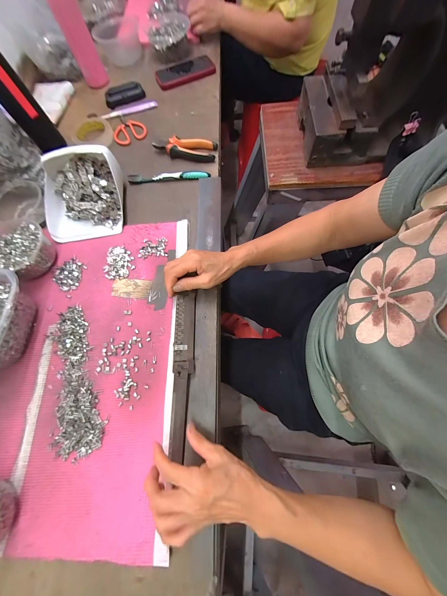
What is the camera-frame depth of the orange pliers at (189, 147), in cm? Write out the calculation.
Edge pixels: (152, 143), (215, 151)
Physical size across the view ≈ 15.2 cm
Size in pixels = √((215 - 152)² + (151 - 143)²) = 64 px
Focal length ≈ 220 px
Distance = focal length · physical size / size in pixels = 220 · 15.2 / 64 = 52.2 cm
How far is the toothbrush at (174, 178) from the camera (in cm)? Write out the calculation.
Edge pixels: (127, 180), (210, 174)
Physical size across the view ≈ 18.9 cm
Size in pixels = √((210 - 127)² + (180 - 174)²) = 83 px
Distance = focal length · physical size / size in pixels = 220 · 18.9 / 83 = 50.1 cm
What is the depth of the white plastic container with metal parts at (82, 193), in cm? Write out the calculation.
Edge pixels: (80, 145), (80, 240)
Physical size across the view ≈ 19.6 cm
Size in pixels = 240 - 145 = 95 px
Distance = focal length · physical size / size in pixels = 220 · 19.6 / 95 = 45.4 cm
